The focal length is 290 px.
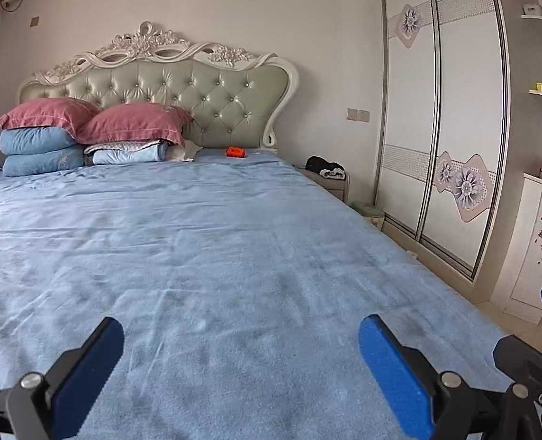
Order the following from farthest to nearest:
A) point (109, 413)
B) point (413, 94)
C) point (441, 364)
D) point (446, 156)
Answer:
point (413, 94), point (446, 156), point (441, 364), point (109, 413)

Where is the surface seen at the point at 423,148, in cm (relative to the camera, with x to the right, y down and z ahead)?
(101.8, -47.9, 170.9)

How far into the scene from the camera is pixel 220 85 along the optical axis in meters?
1.788

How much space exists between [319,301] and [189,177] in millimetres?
825

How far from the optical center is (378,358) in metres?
0.095

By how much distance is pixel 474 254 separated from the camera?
1287mm

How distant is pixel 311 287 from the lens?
0.370 meters

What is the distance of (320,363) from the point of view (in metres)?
0.233

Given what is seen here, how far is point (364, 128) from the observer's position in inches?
85.33

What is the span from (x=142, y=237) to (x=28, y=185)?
0.923m

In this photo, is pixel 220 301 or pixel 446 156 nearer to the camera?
pixel 220 301

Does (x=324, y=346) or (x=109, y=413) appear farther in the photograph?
(x=324, y=346)

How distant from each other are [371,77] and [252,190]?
1794 mm

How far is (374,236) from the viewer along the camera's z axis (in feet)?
1.925

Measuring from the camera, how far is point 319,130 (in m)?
2.112

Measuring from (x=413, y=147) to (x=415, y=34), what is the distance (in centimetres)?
82.9

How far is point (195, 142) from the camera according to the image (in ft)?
6.051

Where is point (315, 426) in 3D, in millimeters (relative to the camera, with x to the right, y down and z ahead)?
(36, 146, 168)

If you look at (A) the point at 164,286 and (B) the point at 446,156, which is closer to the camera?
(A) the point at 164,286

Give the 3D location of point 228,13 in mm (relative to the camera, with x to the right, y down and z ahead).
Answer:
(-259, -1499, 1702)

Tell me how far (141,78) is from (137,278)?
1831mm

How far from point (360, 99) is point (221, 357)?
7.436 feet

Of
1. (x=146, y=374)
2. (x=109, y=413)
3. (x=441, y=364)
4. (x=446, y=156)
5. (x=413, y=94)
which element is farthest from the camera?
(x=413, y=94)
